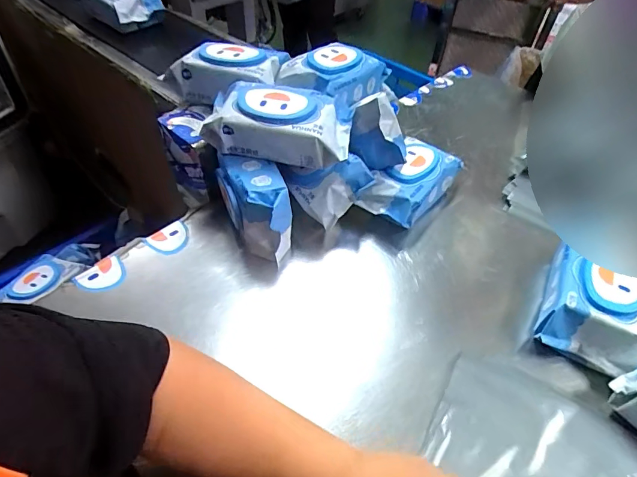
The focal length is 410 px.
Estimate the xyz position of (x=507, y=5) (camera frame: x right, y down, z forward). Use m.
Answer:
(0.910, -1.127, 1.973)

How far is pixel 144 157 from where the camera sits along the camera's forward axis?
1258mm

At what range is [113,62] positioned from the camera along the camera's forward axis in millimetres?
744

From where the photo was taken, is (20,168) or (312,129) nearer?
(312,129)

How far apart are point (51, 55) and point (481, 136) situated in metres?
1.023

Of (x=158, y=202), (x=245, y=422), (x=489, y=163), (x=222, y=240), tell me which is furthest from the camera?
(x=158, y=202)

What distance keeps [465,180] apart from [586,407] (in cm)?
40.7

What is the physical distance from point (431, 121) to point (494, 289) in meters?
0.424

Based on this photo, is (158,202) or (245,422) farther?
(158,202)

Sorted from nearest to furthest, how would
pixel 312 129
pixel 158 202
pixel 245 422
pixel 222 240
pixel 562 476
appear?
pixel 245 422 → pixel 562 476 → pixel 312 129 → pixel 222 240 → pixel 158 202

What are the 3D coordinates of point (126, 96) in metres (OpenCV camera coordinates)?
(-0.492, -0.365, 1.047)

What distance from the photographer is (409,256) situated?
60.2cm

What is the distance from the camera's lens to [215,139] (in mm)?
564

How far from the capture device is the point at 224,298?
53.9 centimetres

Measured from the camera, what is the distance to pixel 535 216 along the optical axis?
27.03 inches

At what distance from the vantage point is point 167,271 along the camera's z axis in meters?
0.564

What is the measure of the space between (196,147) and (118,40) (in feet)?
1.253

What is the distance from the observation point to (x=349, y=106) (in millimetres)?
618

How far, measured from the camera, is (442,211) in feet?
2.227

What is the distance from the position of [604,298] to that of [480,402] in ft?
0.646

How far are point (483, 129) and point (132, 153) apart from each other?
1011 millimetres

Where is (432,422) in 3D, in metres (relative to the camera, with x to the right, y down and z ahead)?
(0.122, 0.196, 0.436)

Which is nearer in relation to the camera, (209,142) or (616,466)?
(616,466)
